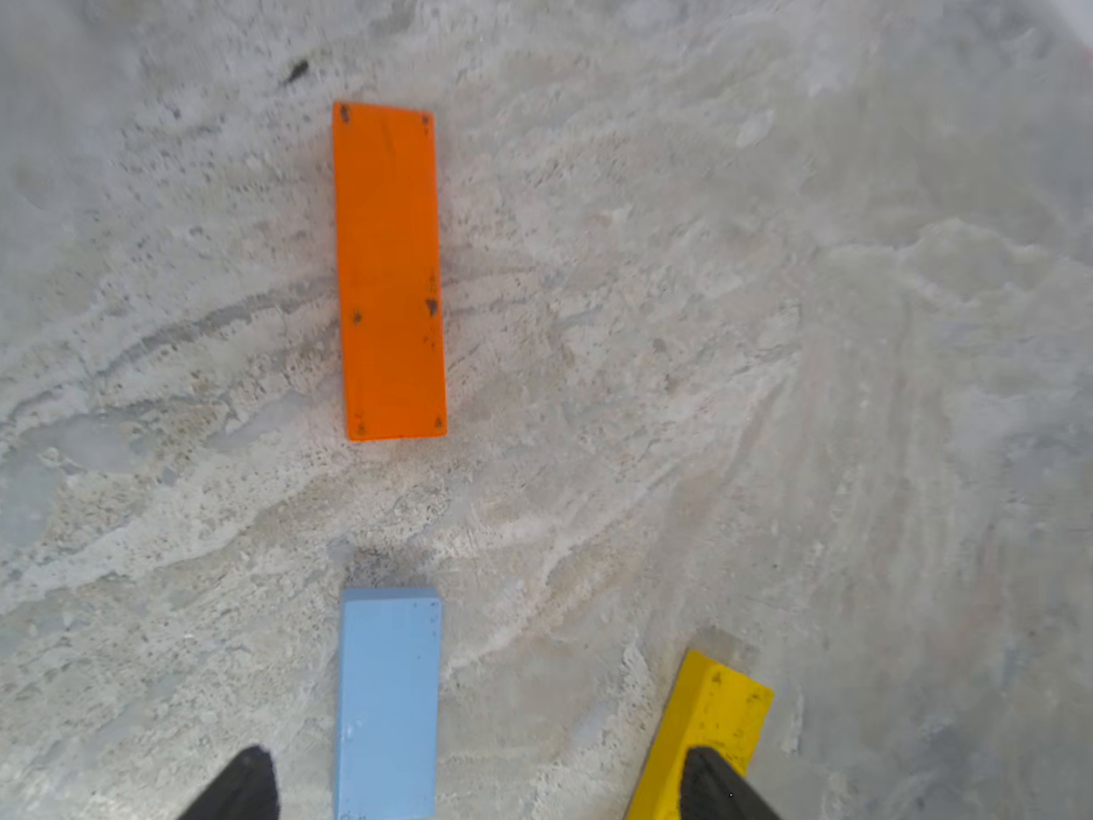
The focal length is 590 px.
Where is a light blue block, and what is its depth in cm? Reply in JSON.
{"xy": [389, 707], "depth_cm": 16.8}
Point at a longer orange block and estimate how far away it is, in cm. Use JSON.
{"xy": [389, 271], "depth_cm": 16.7}
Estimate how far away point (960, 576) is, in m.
0.259
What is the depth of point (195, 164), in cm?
16.5
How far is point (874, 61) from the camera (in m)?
0.242
